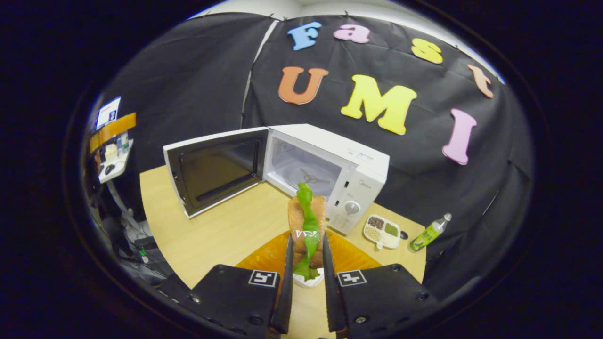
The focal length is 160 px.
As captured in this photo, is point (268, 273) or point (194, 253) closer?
point (268, 273)

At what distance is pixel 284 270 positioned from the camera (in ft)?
0.259

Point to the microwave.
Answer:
(330, 174)

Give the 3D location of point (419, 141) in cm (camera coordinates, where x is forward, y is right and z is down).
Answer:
(55.5, 57.4, -17.2)

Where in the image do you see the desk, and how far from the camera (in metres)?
[221, 230], 0.353 metres

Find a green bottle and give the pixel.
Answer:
(428, 233)

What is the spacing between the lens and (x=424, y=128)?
52.2 centimetres

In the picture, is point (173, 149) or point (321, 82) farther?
point (321, 82)

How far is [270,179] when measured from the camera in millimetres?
577

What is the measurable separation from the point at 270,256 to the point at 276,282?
0.037 metres

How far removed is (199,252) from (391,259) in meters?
0.580

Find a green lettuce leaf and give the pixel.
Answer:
(308, 230)

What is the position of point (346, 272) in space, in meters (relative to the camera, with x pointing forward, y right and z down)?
(0.067, 0.026, 0.066)

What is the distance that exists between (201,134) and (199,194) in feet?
2.662

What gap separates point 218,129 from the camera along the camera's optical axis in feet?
3.202

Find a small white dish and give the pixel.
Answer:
(309, 283)

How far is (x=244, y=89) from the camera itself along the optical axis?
91.3 cm

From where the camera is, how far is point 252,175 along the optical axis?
0.530m

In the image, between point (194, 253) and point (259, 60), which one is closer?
point (194, 253)

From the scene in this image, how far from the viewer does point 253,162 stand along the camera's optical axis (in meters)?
0.504

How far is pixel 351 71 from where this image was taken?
1.986 ft

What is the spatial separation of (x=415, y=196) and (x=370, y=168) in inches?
20.42
